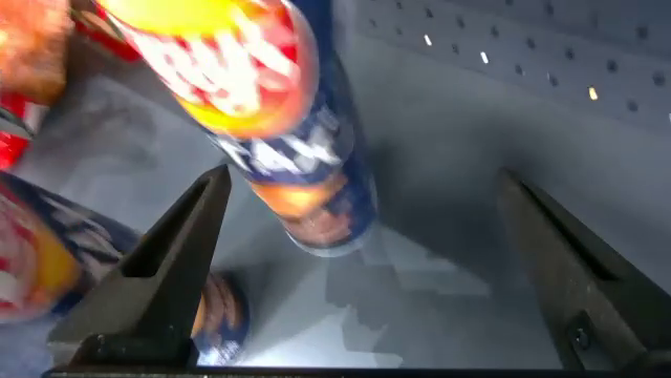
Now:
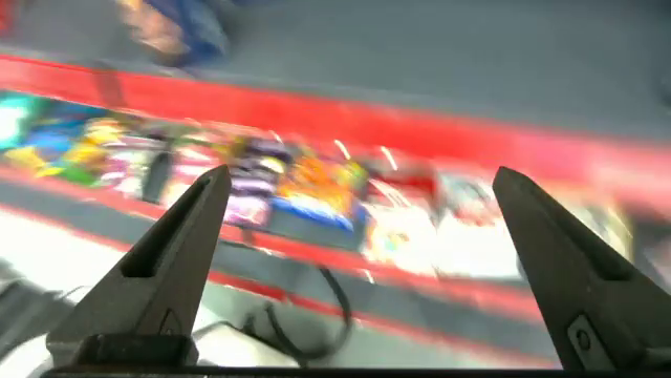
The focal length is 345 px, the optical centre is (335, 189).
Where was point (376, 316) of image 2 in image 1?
out of view
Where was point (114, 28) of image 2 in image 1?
hidden
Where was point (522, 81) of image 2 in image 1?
out of view
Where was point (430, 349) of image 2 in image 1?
out of view
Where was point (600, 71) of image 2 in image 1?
out of view
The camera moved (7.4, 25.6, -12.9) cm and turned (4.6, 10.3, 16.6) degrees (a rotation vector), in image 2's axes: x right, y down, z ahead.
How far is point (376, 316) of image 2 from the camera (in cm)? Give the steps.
Same point in image 1: out of view, so can't triangulate
Depth by eye ≈ 96.3 cm
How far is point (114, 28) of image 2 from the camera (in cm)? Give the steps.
Same point in image 1: hidden, so can't triangulate
Depth by eye ≈ 33.4 cm
